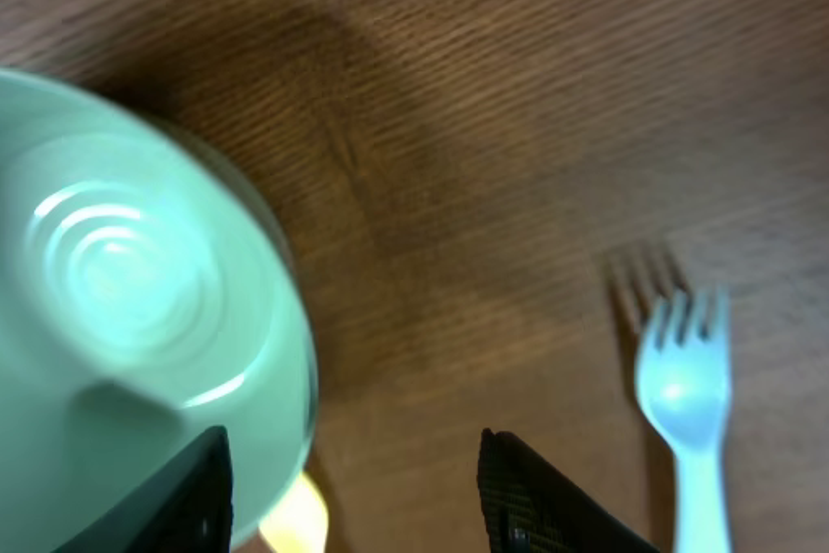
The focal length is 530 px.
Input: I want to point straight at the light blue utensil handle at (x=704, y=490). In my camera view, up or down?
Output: It's down.
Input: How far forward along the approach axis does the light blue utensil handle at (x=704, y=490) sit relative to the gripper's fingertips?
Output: About 5.3 cm along the axis.
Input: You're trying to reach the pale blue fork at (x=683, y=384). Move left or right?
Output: Right, I think.
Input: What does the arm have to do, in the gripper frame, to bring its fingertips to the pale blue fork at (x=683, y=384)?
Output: You'd move 9.3 cm right, 2.7 cm down and 5.4 cm forward.
